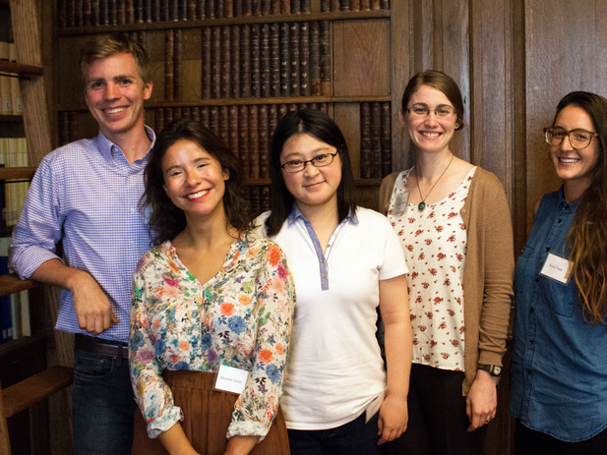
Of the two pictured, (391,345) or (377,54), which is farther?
(377,54)

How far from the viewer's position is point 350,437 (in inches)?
59.4

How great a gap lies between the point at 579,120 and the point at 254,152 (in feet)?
4.82

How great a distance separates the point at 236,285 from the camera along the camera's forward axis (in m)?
1.41

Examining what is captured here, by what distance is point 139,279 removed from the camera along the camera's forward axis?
1.46 meters

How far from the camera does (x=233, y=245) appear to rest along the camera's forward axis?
150cm

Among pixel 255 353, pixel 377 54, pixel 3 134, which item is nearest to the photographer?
pixel 255 353

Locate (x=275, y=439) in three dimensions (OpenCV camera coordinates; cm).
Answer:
(-7, 57, 141)

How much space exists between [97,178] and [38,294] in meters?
1.36

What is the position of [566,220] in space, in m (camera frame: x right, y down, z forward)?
(0.84, -0.02, 1.61)

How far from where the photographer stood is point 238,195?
1621mm

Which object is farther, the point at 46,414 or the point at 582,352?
the point at 46,414

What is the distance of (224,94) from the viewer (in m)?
2.55

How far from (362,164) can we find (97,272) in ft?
4.12

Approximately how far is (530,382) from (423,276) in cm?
48

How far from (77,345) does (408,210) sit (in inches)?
49.0

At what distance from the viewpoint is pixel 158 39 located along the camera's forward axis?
264 cm

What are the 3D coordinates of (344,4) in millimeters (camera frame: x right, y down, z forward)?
(193, -1033, 2414)

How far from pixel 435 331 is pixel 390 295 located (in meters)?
0.27

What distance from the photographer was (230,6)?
251 centimetres

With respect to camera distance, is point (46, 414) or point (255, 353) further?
point (46, 414)

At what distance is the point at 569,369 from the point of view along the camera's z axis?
155cm

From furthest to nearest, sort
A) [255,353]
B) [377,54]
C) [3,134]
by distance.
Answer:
[3,134], [377,54], [255,353]
